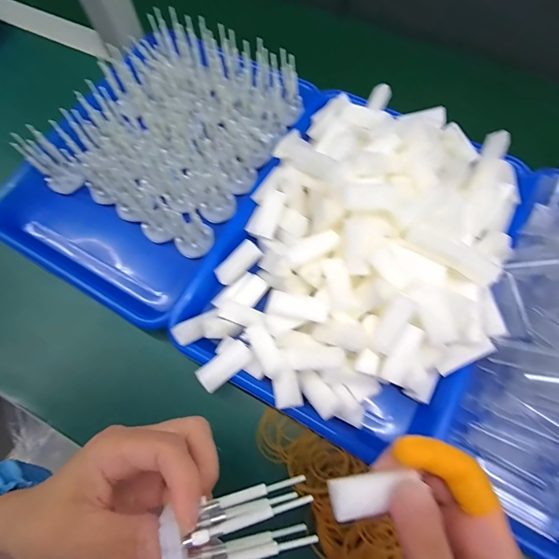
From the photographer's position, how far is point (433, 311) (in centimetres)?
26.0

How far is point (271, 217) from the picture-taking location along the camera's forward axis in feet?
1.090

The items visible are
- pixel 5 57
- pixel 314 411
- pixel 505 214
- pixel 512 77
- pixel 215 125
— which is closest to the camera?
pixel 314 411

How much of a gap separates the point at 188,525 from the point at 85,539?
0.180 feet

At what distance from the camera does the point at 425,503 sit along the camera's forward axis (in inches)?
6.71

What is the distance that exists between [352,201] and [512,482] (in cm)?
25.7

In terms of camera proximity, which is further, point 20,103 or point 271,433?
point 20,103

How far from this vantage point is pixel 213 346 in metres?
0.299

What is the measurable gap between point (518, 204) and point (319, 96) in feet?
0.774

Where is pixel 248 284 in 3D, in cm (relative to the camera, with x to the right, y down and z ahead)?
(-3.0, 0.4, 32.3)

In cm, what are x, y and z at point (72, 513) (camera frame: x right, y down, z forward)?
(-10.6, 11.9, 17.2)

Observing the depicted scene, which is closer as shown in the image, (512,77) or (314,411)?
(314,411)

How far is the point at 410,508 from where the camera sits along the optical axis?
172mm

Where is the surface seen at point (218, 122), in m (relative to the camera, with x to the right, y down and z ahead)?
(-0.072, -0.183, 0.398)

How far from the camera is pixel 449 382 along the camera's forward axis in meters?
0.291

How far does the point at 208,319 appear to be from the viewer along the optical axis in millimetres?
298

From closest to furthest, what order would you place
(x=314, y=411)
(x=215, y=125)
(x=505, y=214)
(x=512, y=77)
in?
(x=314, y=411), (x=505, y=214), (x=215, y=125), (x=512, y=77)

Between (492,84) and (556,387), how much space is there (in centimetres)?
177.9

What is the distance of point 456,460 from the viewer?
188 mm

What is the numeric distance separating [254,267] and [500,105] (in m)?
1.852

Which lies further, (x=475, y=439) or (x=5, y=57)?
(x=5, y=57)

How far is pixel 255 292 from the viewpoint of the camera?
32.1 cm

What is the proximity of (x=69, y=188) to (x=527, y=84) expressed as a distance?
6.461 ft
